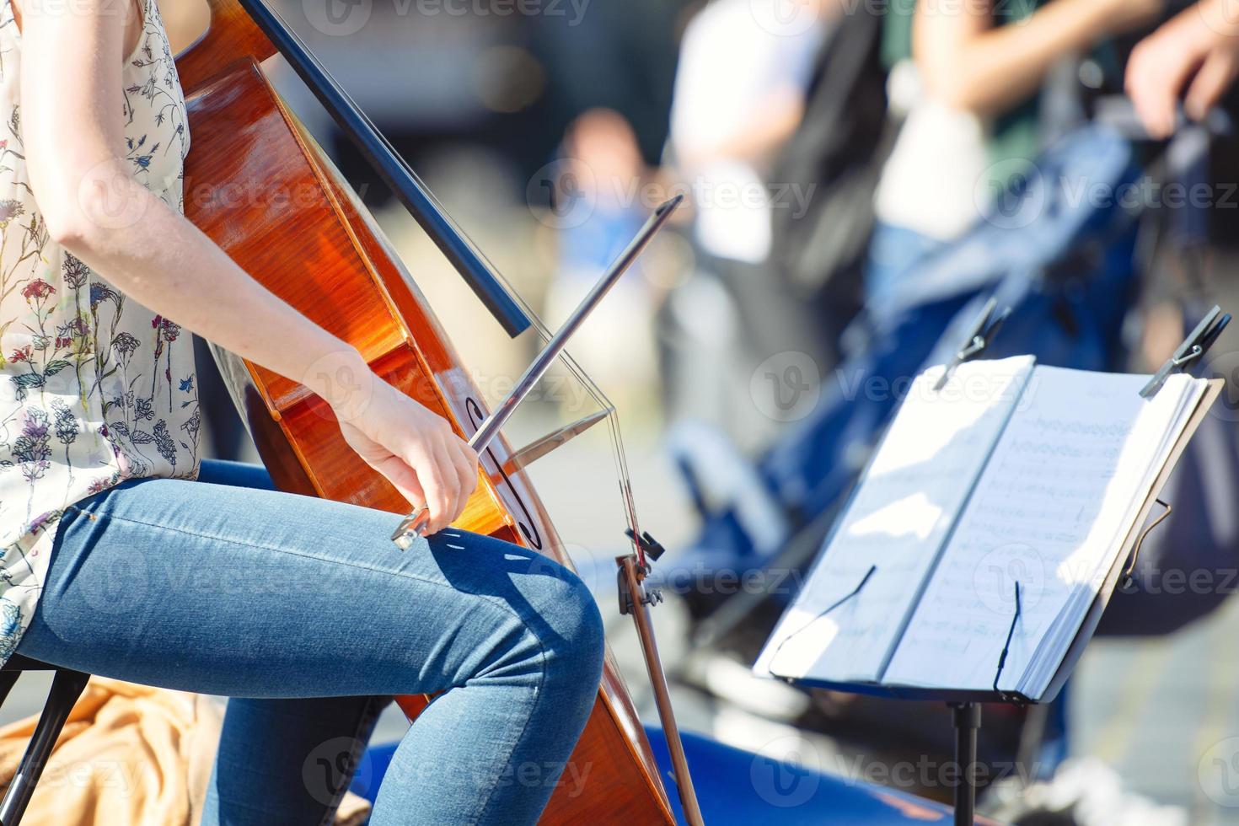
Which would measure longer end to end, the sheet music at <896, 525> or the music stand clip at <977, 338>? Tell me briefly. The sheet music is the bigger object.
